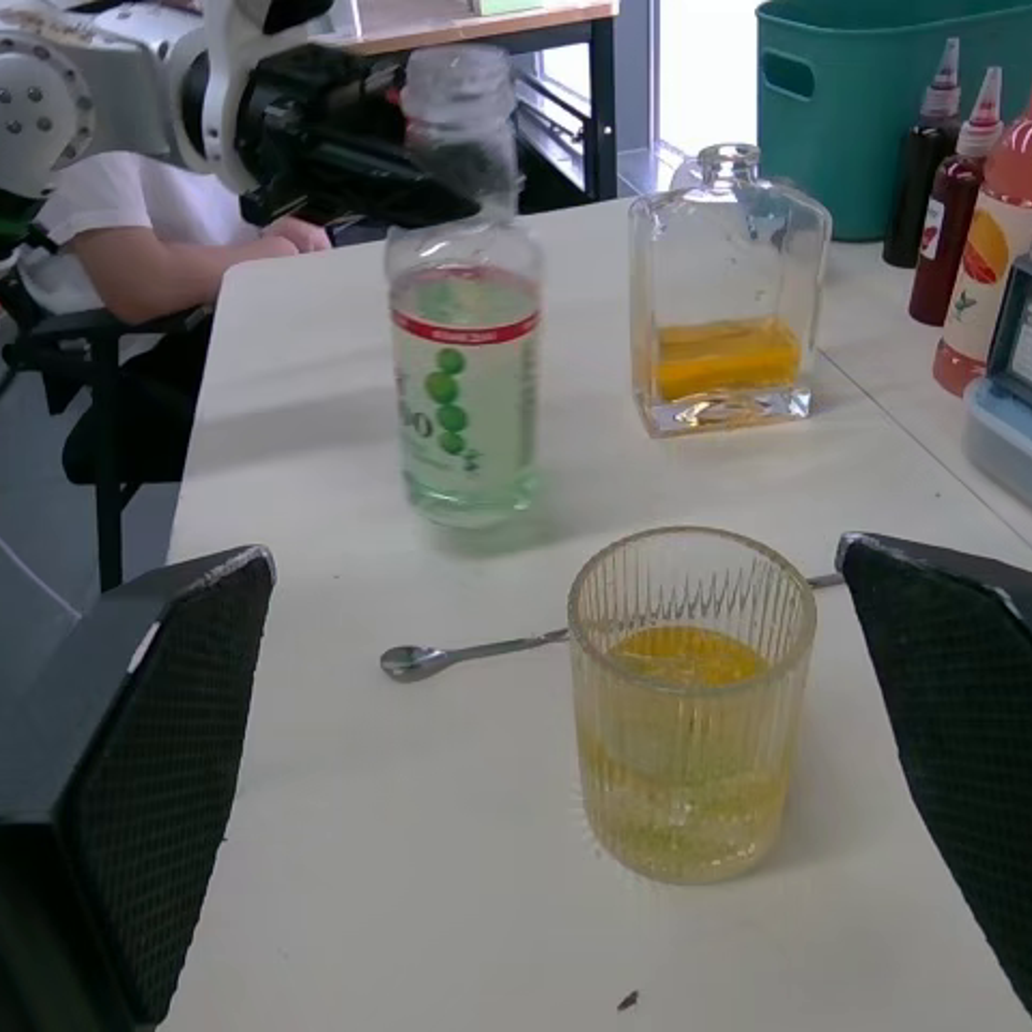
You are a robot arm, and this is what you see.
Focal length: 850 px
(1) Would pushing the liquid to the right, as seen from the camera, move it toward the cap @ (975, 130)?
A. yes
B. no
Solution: A.
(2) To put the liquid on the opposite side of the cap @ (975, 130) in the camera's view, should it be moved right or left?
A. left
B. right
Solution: B.
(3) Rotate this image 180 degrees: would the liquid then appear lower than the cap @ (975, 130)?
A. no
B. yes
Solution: A.
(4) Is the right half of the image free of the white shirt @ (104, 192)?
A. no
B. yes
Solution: B.
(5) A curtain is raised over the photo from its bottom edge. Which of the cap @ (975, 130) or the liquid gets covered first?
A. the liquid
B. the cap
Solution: A.
